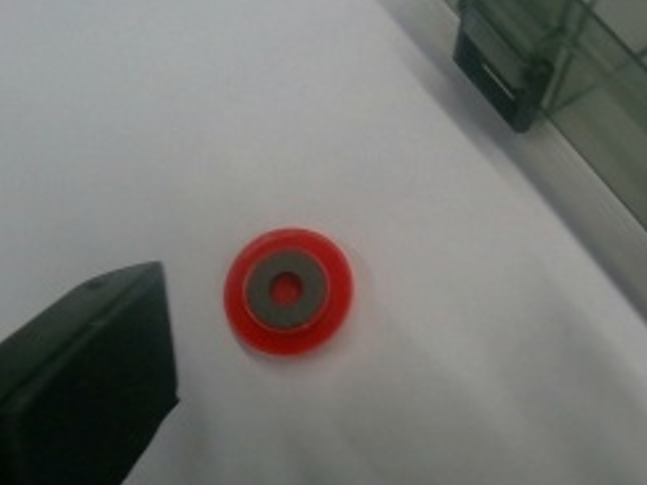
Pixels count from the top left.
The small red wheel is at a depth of 13.0 cm.
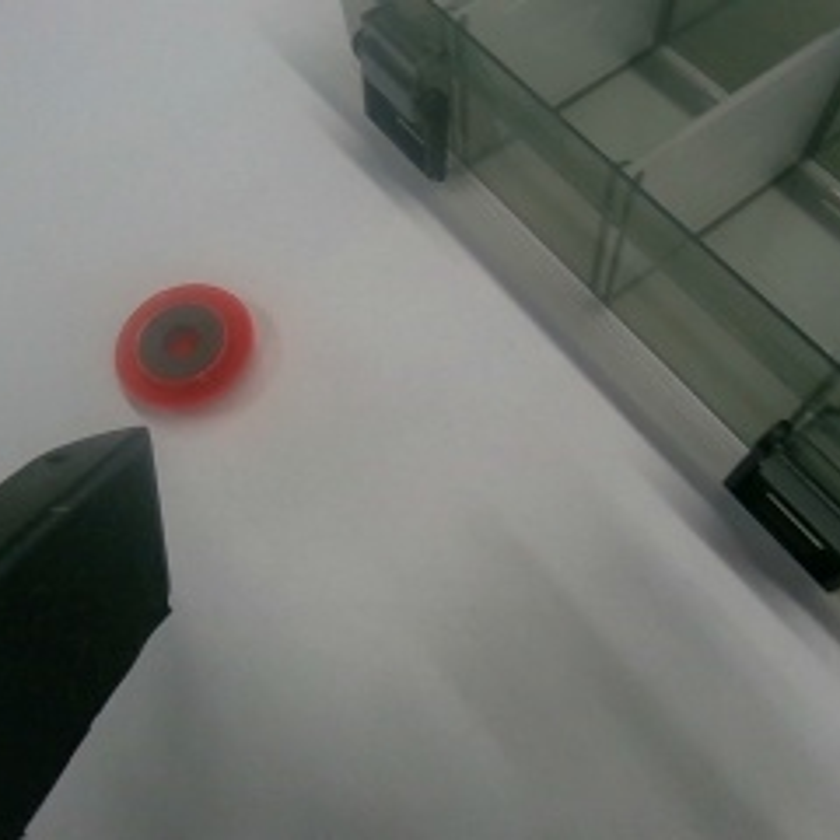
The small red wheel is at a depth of 15.8 cm.
